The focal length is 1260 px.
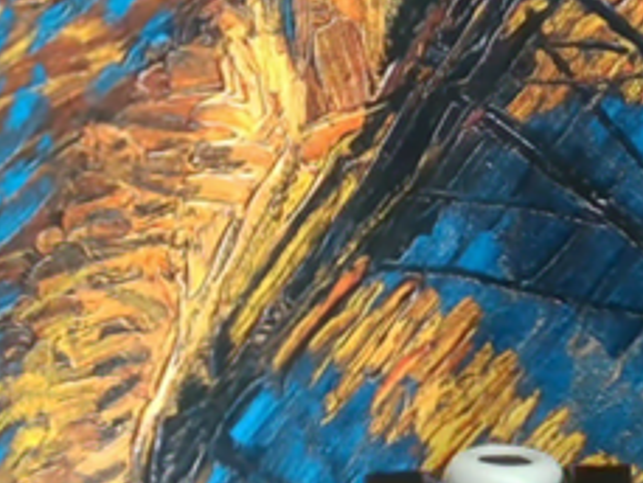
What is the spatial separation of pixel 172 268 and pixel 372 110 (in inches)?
3.72

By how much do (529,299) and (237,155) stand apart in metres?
0.119

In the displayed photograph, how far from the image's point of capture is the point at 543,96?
1.255 feet

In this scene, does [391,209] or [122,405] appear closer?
[391,209]

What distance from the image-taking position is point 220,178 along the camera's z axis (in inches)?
16.43

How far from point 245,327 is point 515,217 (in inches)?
4.22

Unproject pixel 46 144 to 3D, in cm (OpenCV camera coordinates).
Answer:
(-9.9, -3.7, 43.2)

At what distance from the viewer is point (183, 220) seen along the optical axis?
422 mm

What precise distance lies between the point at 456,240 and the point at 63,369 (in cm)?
15.4

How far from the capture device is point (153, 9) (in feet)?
1.368

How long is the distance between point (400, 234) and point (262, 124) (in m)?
0.065

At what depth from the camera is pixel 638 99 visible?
37.3cm

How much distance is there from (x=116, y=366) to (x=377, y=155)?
125 mm

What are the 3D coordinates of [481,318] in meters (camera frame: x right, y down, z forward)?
(0.058, 0.027, 0.397)

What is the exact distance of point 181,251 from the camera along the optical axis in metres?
0.423

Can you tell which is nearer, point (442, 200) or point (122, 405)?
point (442, 200)

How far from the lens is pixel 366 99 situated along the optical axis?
0.400 m

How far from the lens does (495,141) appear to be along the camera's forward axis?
38.9cm

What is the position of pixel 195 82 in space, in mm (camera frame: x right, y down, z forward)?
(-45, -60, 416)

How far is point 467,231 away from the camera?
1.298ft
